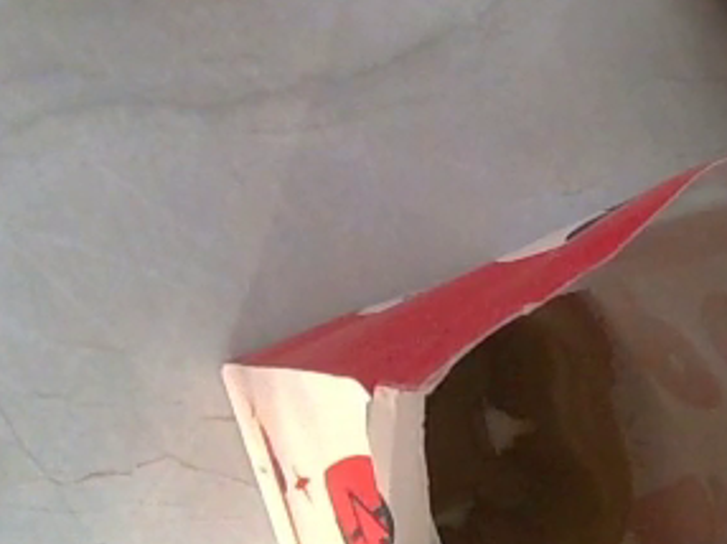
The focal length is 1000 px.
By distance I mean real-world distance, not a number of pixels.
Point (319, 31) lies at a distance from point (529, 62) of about 8.2 cm.
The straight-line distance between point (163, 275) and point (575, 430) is 14.5 cm.
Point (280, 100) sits 35.6 cm from the camera.
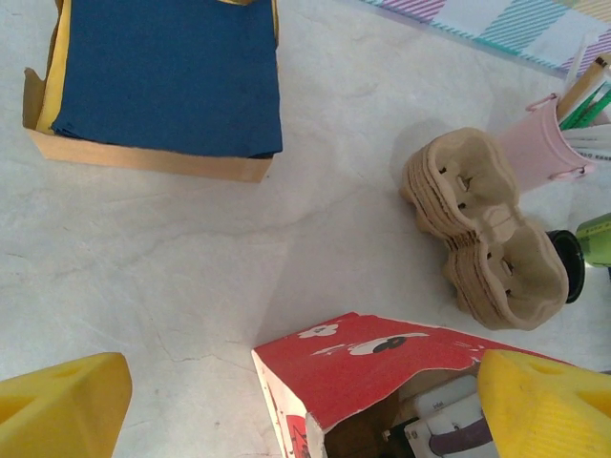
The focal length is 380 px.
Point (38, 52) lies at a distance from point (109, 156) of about 14.3 cm.
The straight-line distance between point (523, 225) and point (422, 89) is 23.7 cm.
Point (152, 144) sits 32.6 cm from the camera.
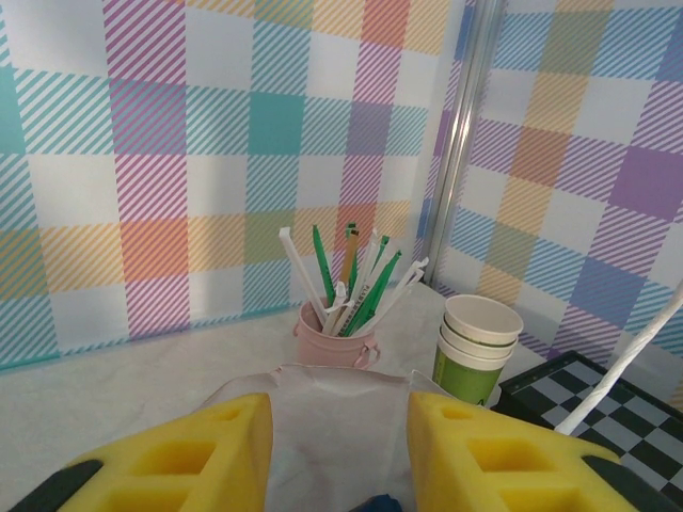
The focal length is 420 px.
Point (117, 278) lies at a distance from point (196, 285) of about 11.2 cm.
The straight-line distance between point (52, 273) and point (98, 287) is 5.6 cm.
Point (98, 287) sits 55.8 cm from the camera.
